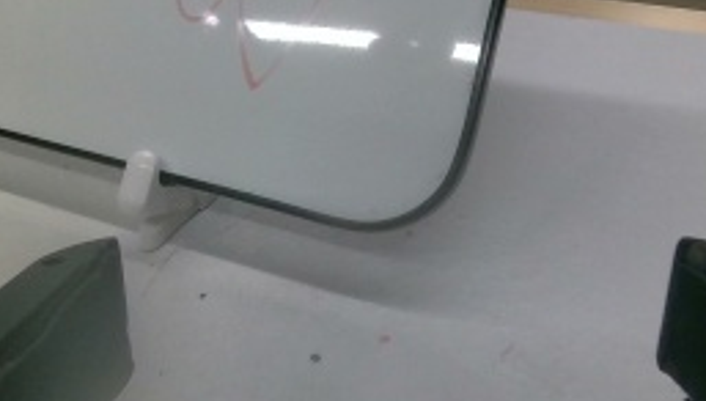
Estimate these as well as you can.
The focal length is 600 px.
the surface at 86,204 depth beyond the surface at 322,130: 4.7 centimeters
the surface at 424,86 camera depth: 18.0 centimeters
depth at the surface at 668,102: 28.8 centimeters
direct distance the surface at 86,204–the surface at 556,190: 18.6 centimeters
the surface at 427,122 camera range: 17.9 centimeters
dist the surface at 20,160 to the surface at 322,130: 15.5 centimeters
